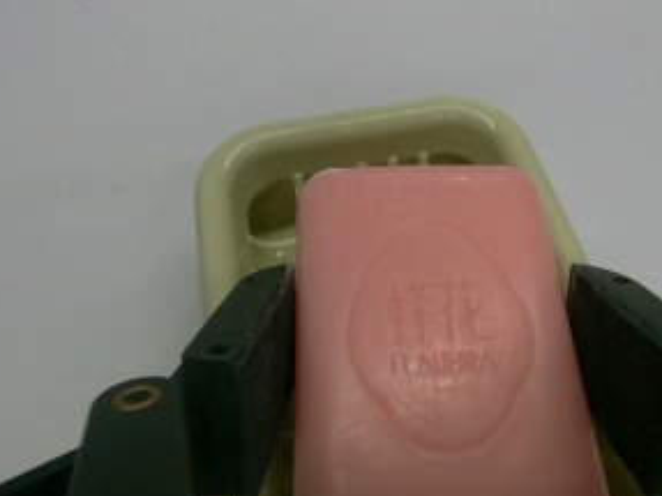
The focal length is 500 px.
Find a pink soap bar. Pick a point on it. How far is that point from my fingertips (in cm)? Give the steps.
Where the fingertips would meet: at (421, 305), depth: about 11.4 cm
Pink soap bar: at (448, 455), depth: about 7.0 cm
Ahead = object depth - fingertip depth = 7.0 - 11.4 = -4.4 cm
Right of the fingertips: about 0.0 cm
Down from the fingertips: about 1.8 cm
Straight-line distance = sqrt(ahead^2 + right^2 + down^2) = sqrt((-4.4)^2 + 0.0^2 + 1.8^2) = 4.8 cm
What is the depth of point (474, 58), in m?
0.185
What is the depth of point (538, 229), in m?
0.086
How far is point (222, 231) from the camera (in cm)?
11.5
